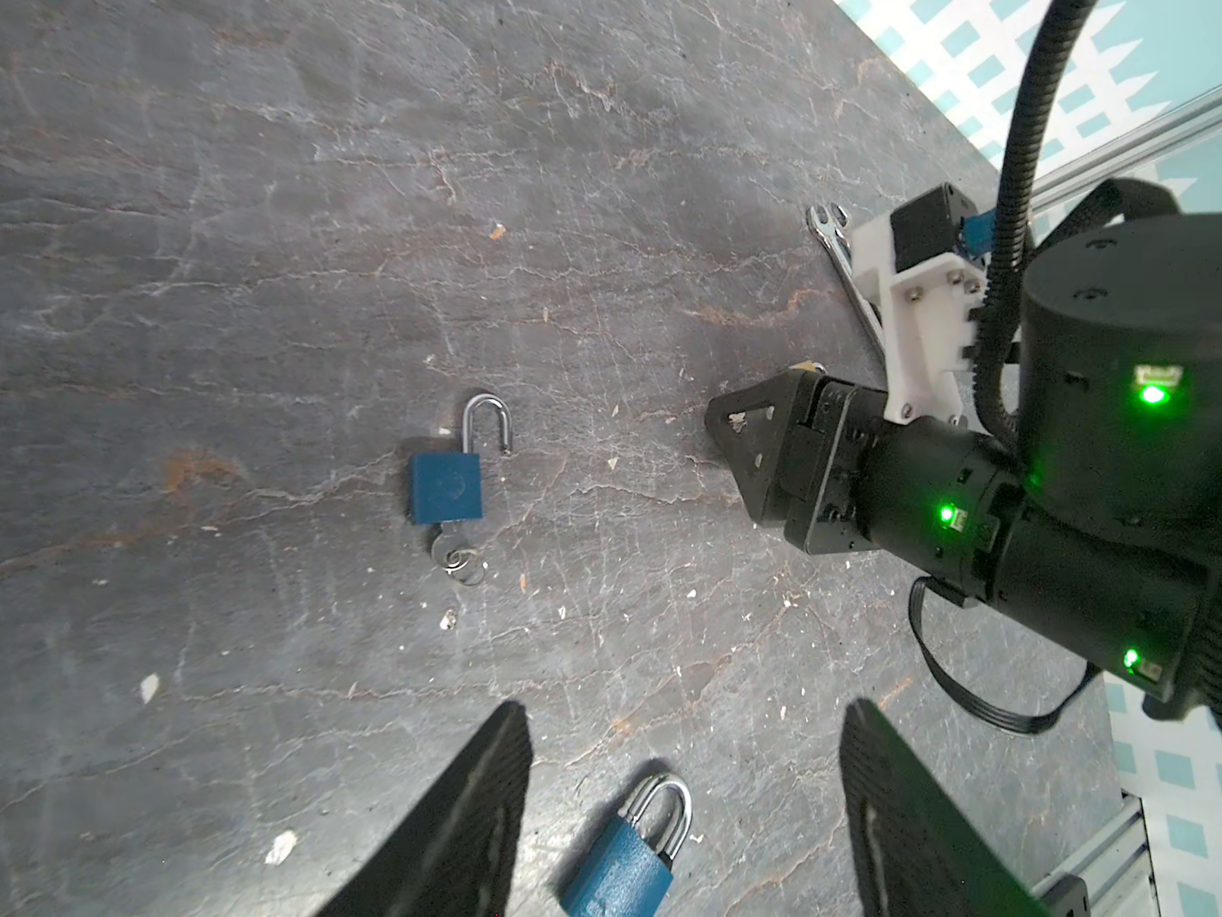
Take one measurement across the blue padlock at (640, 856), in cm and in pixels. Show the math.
True size ≈ 3.5 cm
Edges: (602, 833), (672, 876)
Size in pixels = √((672 − 602)² + (876 − 833)²) = 82 px
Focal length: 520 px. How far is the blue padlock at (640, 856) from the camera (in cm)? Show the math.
Distance = focal length × true size ÷ size in pixels = 520 × 3.5 ÷ 82 = 22.2 cm
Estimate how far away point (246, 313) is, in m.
0.176
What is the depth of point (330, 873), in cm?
16.5
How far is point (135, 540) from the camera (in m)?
0.152
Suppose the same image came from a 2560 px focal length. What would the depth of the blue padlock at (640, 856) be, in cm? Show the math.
Distance = focal length × true size ÷ size in pixels = 2560 × 3.5 ÷ 82 = 109.3 cm
